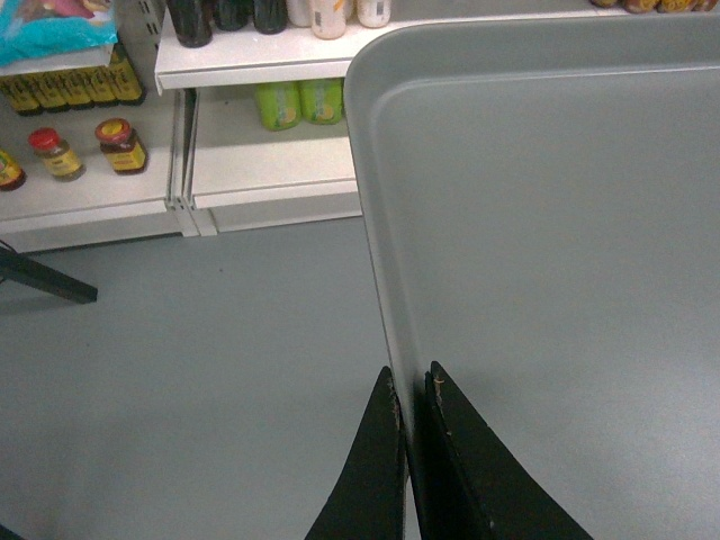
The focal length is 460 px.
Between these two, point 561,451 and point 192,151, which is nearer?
point 561,451

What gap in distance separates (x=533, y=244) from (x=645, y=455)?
5.7 cm

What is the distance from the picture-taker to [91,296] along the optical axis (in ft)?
3.385

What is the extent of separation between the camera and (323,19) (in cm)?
84.3

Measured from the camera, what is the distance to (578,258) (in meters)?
0.122

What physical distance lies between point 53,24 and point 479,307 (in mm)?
906

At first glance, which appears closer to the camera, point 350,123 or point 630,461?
point 630,461

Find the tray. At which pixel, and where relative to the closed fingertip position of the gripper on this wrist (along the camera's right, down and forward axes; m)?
(563, 225), offset (0.047, -0.037, 0.028)

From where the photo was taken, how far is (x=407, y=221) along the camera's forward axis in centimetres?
12.8

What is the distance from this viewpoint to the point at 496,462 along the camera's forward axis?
0.069 m

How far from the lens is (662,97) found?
0.159m

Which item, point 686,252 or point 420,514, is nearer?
point 420,514

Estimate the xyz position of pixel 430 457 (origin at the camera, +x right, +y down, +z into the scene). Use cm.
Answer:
(1.2, 3.5, 8.6)

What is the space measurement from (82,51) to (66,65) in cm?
3.8

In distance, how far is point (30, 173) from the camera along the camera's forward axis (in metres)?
1.018

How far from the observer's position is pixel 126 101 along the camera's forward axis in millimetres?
1147

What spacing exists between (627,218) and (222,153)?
41.64 inches

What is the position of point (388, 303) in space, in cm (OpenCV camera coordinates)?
(0.5, 0.6, 10.4)
